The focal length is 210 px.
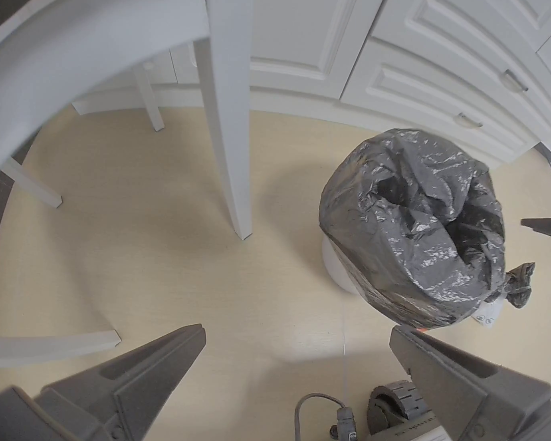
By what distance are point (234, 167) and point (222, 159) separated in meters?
0.014

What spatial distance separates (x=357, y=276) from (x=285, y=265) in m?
0.193

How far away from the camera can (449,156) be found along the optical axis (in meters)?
0.209

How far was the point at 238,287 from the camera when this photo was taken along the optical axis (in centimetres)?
37.1

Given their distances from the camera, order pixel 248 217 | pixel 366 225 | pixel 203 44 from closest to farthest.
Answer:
pixel 203 44
pixel 366 225
pixel 248 217

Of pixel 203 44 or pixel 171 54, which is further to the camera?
pixel 171 54

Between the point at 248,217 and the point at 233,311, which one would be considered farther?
the point at 233,311

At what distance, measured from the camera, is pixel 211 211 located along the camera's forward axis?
1.372ft

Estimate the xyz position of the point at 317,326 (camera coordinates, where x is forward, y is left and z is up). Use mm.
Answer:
(357, -77, -200)

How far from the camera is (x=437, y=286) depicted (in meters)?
0.153

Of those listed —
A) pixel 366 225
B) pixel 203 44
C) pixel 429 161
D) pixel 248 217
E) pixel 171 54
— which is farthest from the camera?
pixel 171 54

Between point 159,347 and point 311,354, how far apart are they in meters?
0.353

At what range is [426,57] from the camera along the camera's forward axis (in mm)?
296

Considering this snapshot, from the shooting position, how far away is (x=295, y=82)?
42.5cm

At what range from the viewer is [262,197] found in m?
0.440

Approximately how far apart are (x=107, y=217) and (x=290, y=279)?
1.366 feet

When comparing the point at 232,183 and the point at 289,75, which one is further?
the point at 289,75

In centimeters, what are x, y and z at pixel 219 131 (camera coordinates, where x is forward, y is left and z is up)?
(14.7, 4.2, 6.6)

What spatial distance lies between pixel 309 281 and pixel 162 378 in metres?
0.349

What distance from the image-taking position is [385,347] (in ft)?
1.136

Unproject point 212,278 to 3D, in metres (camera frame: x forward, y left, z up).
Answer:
(0.372, 0.118, -0.106)

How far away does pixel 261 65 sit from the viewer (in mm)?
393

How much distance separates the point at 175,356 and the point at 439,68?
0.615 m
